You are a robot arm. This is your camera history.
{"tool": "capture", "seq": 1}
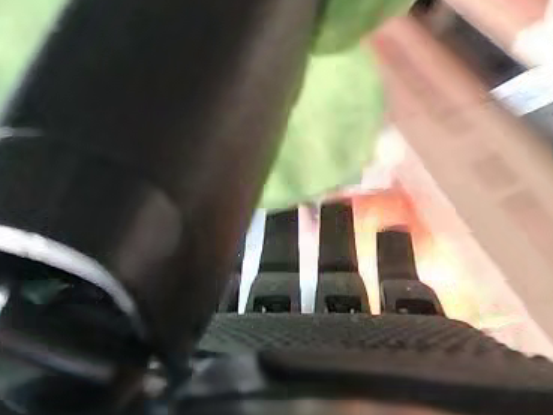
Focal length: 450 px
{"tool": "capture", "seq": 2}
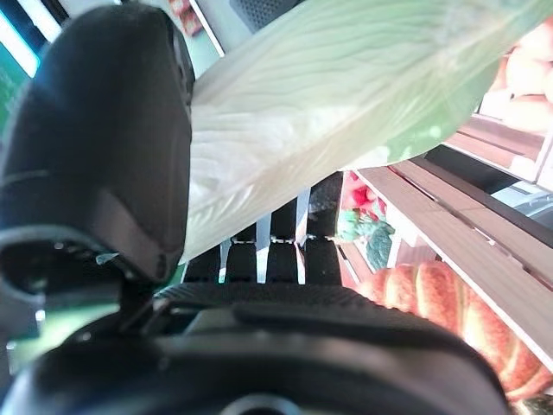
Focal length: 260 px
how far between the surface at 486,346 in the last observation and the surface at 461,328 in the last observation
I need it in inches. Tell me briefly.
Straight line: 0.9 in.
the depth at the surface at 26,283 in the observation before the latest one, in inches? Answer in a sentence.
The camera is 2.2 in from the surface at 26,283 in the observation before the latest one.
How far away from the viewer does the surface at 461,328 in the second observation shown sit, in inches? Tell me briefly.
It's about 10.6 in away.
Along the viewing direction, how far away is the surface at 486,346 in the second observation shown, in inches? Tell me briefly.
Roughly 10.0 in from the viewpoint.
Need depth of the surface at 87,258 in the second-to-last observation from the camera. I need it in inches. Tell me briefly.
The depth is 2.0 in.
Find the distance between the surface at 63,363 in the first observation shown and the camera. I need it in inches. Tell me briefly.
I'd say 2.1 in.
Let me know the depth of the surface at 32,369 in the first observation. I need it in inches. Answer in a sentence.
The camera is 2.1 in from the surface at 32,369 in the first observation.
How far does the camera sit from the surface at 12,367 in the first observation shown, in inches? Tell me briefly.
I'd say 2.1 in.
